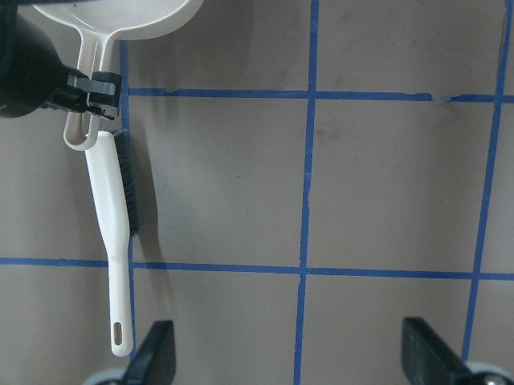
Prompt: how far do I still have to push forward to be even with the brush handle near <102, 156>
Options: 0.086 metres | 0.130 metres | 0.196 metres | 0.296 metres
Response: 0.296 metres

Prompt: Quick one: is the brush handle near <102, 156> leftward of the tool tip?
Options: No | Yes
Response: Yes

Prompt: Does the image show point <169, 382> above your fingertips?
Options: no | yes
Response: no

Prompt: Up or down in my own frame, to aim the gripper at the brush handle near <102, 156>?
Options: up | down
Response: up

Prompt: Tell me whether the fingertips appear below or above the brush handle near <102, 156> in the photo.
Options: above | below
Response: below

